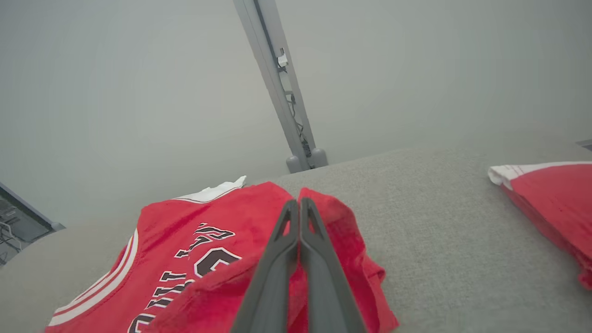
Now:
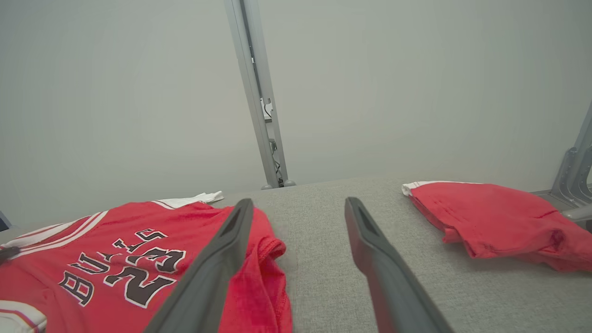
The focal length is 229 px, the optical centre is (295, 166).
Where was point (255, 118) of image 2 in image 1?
[267, 78]
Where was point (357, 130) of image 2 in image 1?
[399, 74]
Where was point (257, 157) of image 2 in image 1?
[276, 123]
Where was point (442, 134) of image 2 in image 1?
[515, 67]
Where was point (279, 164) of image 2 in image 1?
[302, 126]
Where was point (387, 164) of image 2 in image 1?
[437, 113]
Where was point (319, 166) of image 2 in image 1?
[351, 125]
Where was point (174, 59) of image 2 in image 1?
[154, 15]
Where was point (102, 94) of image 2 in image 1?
[87, 75]
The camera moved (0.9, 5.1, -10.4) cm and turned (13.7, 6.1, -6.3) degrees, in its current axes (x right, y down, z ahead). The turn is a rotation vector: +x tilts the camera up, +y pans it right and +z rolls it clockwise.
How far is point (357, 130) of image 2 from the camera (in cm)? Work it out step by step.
Same point in image 1: (399, 74)
Lens distortion: small
Without the rotation = (399, 74) rotated by (-13.7, -6.1, 6.3) degrees = (372, 145)
Shift in x = 372 - 357 = 15 px
Pixels from centre = 372 - 295 = 77 px
Depth = (focal length · move right - pixels from centre · move ahead) / shift = (229 · 0.9 - 77 · (-10.4)) / 15 = (206.1 - (-800.8)) / 15 = 1006.9 / 15 = 67.1 cm
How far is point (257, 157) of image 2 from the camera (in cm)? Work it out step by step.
Same point in image 1: (276, 123)
Lens distortion: small
Without the rotation = (276, 123) rotated by (-13.7, -6.1, 6.3) degrees = (253, 175)
Shift in y = 175 - 157 = 18 px
Pixels from centre = 175 - 166 = 9 px
Depth = (focal length · move down - pixels from centre · move ahead) / shift = (229 · 5.1 - 9 · (-10.4)) / 18 = (1167.9 - (-93.6)) / 18 = 1261.5 / 18 = 70.1 cm
